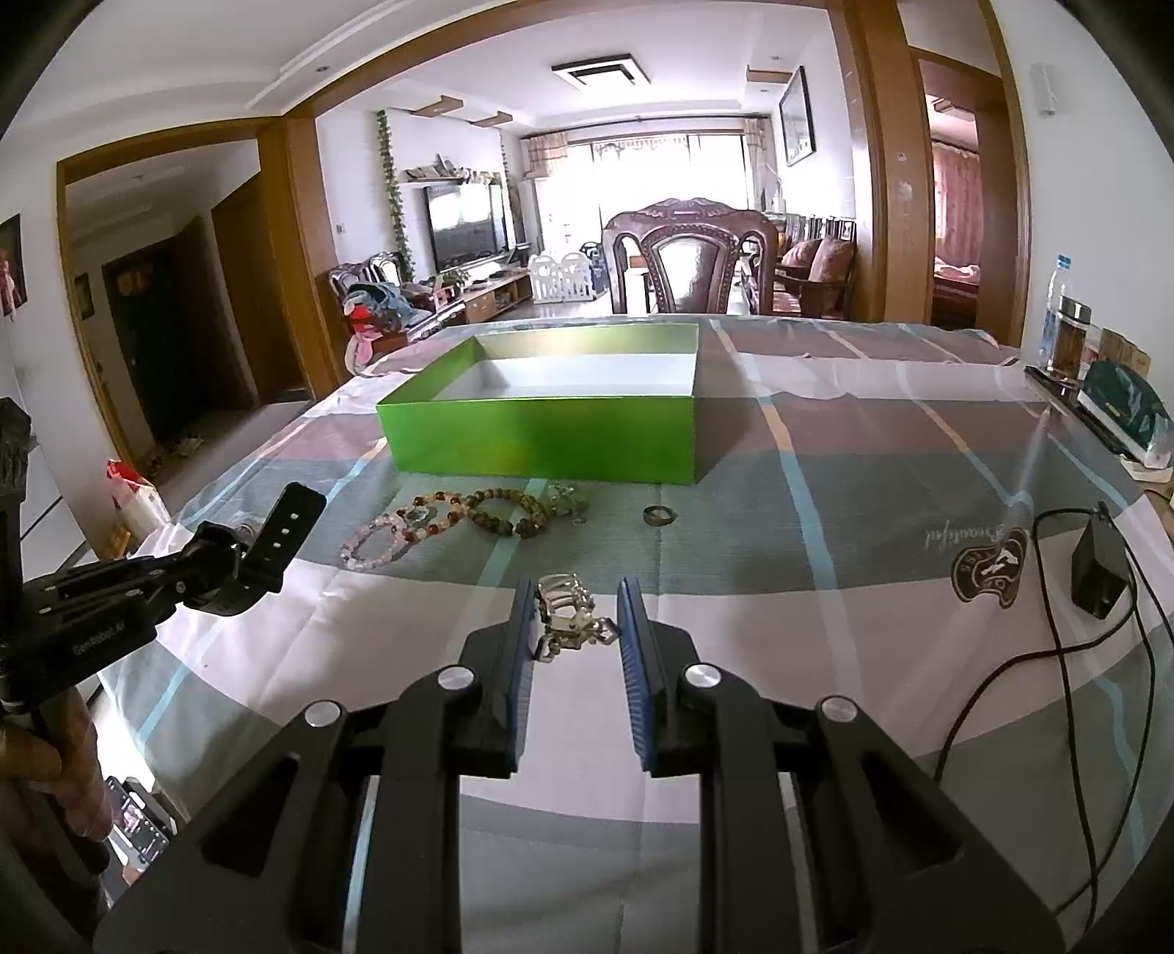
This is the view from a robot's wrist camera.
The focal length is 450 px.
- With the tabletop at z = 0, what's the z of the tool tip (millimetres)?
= 99
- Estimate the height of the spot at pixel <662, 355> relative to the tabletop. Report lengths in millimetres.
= 36
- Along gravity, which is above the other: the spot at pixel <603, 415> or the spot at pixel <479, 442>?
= spot at pixel <603, 415>
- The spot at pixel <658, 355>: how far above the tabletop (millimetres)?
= 36
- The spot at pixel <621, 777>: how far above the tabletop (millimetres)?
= 0
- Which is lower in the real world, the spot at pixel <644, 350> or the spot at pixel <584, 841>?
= spot at pixel <584, 841>
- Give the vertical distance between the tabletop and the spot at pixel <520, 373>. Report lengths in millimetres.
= 19
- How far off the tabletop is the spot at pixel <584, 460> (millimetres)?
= 19
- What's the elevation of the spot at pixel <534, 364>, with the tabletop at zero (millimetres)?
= 29
